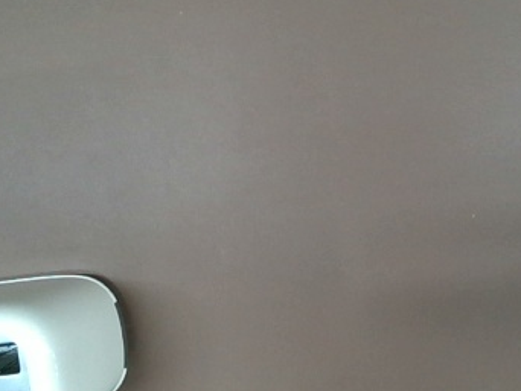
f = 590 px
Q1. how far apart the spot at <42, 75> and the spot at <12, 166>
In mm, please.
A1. about 100 mm

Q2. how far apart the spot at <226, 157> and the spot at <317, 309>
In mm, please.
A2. about 183 mm

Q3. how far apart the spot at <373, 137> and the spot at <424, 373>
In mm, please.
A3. about 250 mm

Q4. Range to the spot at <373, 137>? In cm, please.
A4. about 59.8 cm

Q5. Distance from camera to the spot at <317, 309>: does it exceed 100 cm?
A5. no

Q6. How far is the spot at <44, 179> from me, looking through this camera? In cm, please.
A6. about 63.2 cm

